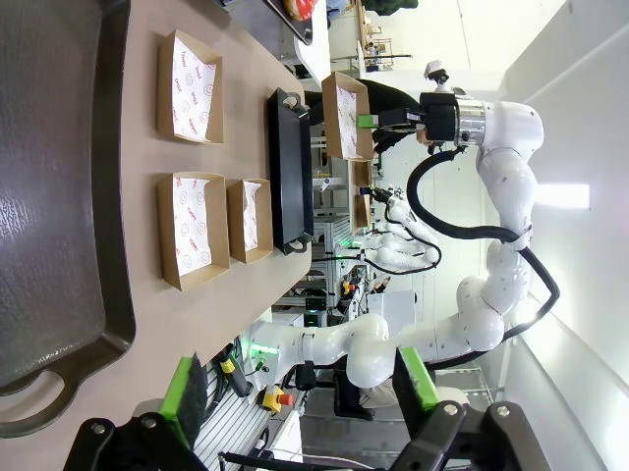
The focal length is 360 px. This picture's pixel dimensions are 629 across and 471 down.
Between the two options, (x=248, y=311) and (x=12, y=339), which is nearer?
(x=12, y=339)

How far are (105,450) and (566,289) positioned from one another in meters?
3.258

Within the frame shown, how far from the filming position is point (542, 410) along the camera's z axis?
2.540 meters

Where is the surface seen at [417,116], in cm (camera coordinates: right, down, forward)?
(18.7, -21.7, 56.8)

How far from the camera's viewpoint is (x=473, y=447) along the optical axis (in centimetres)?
8.4

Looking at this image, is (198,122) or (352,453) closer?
(198,122)

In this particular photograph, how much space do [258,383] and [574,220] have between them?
8.967 feet

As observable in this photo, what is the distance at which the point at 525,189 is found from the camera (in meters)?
0.533

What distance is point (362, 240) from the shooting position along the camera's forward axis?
9.811ft

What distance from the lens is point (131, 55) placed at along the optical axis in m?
0.345

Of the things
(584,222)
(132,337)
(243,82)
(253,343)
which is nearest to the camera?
(132,337)

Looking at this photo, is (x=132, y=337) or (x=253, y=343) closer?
(x=132, y=337)

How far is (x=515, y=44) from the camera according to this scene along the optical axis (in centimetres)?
309.1

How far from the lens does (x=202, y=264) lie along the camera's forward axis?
0.515 meters

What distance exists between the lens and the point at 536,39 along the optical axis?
2.565 meters

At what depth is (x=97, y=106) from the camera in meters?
0.293

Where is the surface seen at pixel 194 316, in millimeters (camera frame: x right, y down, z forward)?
(-166, 107, 491)

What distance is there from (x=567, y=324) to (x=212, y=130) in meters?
3.057

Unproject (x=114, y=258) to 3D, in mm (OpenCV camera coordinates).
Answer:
(-191, 16, 316)

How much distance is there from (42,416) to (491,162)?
2.317ft

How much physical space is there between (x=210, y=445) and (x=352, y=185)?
7.112 feet

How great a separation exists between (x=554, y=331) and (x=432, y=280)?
5.636 ft

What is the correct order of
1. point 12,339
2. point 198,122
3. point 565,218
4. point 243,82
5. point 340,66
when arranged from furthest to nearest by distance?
point 340,66 → point 565,218 → point 243,82 → point 198,122 → point 12,339
